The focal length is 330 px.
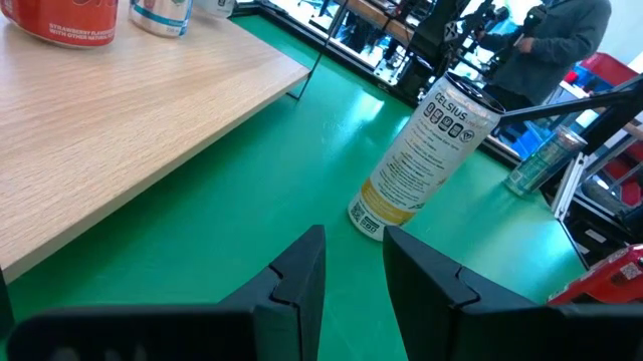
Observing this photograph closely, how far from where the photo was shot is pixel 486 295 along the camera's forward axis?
0.06 m

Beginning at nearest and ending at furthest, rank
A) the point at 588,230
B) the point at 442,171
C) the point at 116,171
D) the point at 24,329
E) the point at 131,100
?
the point at 24,329 → the point at 116,171 → the point at 131,100 → the point at 442,171 → the point at 588,230

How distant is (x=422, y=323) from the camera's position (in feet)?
0.24

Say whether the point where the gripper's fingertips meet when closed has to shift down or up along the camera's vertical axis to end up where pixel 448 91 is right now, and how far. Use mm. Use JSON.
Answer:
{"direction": "up", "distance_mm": 87}

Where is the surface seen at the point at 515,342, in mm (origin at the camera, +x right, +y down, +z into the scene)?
(26, 21, 43)

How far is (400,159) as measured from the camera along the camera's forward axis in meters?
0.28

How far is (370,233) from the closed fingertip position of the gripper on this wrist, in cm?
21.3

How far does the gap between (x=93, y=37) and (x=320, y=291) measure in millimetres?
271

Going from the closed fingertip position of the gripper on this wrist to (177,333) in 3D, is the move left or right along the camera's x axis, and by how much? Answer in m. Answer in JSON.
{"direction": "left", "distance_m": 0.026}

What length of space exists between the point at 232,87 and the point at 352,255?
0.20 metres

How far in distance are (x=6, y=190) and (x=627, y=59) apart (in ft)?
19.43

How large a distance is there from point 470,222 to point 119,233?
428 millimetres

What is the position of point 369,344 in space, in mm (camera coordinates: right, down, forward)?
(33, 119, 238)

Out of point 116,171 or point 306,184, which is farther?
point 306,184

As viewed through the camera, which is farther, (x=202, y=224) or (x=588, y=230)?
(x=588, y=230)

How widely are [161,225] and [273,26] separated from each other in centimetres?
63.2

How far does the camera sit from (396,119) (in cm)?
63.8

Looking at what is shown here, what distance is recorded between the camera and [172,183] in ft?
0.87

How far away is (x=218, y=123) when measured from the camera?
0.27 meters

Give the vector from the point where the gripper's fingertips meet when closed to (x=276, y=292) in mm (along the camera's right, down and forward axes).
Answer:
(-19, 2, -47)

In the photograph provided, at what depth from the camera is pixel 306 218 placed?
1.015 ft

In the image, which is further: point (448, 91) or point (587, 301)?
point (587, 301)

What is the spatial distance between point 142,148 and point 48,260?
0.08 metres

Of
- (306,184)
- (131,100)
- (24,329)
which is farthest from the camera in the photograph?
(306,184)

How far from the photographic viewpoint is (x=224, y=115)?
0.914 feet

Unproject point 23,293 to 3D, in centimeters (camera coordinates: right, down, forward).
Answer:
(-15.4, 5.6, 16.5)

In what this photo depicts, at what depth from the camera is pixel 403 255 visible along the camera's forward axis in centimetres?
8.4
